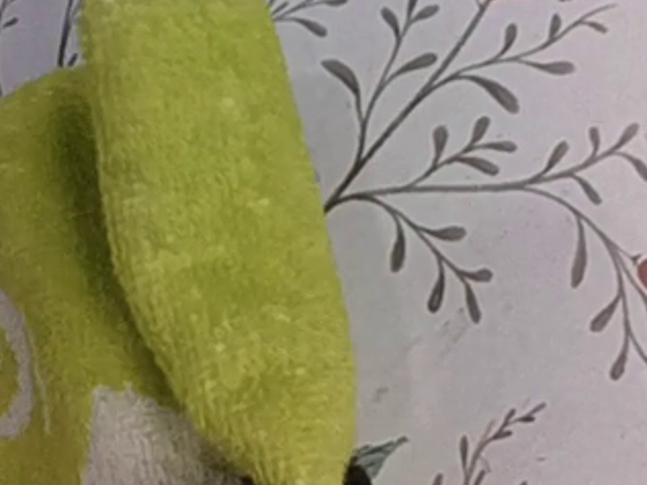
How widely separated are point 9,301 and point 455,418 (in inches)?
3.50

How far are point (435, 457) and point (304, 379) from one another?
0.183ft

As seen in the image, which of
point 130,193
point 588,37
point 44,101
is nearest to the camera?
point 130,193

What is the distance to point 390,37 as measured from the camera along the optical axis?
0.481 ft

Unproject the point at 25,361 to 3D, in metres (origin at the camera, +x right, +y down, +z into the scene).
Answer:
(-0.057, 0.024, 0.126)

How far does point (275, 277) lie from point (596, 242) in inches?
3.00

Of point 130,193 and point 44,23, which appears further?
point 44,23

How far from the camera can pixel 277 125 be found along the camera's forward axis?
0.310ft

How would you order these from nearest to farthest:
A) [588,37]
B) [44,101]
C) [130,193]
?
[130,193] → [44,101] → [588,37]

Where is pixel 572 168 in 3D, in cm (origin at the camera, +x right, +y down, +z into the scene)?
(5.1, -1.4, 13.8)

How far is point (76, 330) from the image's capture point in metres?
0.111

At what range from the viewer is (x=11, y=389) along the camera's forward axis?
0.418 feet

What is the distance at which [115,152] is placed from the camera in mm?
85

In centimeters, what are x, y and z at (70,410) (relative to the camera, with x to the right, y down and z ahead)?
(-4.2, 2.9, 11.1)

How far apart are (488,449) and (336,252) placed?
0.049m

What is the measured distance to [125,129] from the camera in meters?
0.085

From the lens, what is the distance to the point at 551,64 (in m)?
0.142

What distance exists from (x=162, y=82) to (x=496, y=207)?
3.01 inches

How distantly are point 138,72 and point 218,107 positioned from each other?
0.038ft

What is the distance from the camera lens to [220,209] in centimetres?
8.8

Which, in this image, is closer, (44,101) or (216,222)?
(216,222)

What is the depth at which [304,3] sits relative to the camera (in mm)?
150

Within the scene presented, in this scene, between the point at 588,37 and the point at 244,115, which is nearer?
the point at 244,115
